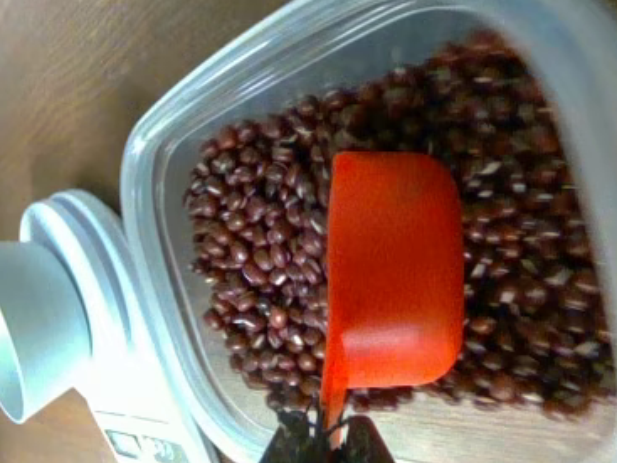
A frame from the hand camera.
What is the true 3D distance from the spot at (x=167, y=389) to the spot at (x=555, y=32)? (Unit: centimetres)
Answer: 31.4 centimetres
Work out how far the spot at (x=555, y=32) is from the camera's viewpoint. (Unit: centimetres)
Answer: 7.6 centimetres
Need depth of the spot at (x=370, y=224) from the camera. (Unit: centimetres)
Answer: 10.9 centimetres
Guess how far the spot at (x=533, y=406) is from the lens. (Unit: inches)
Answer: 4.7 inches
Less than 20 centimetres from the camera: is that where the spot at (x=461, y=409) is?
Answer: yes
